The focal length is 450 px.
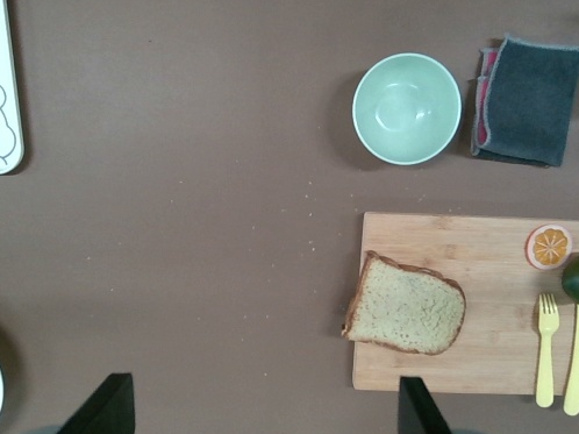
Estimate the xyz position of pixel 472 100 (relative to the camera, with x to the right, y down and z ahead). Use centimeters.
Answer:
(22.3, -14.2, 54.2)

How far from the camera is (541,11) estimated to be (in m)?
0.524

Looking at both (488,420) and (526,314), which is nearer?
(526,314)

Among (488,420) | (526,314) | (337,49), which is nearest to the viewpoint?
(337,49)

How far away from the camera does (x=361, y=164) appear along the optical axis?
559 mm

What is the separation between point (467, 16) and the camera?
20.76 inches

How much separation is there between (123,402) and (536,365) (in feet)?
1.968

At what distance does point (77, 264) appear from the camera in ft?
1.929

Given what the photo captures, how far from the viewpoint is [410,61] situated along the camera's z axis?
1.618ft

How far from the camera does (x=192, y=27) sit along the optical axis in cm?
53.6

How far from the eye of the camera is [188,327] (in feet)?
1.965

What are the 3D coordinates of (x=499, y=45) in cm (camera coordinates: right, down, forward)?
(25.1, -20.5, 53.1)

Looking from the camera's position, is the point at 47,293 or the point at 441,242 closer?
the point at 441,242

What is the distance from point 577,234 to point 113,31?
61.9 centimetres

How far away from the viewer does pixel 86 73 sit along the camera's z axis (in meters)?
0.547

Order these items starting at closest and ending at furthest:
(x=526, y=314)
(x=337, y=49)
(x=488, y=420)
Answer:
(x=337, y=49) → (x=526, y=314) → (x=488, y=420)

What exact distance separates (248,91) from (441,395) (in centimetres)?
47.6

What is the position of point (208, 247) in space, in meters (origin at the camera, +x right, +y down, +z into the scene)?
(-0.103, 0.039, 0.580)

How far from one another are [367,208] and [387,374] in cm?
22.3

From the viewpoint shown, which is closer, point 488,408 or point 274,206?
point 274,206

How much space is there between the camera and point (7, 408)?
2.055 ft

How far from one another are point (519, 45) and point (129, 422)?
0.559 m

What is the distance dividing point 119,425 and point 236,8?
500mm
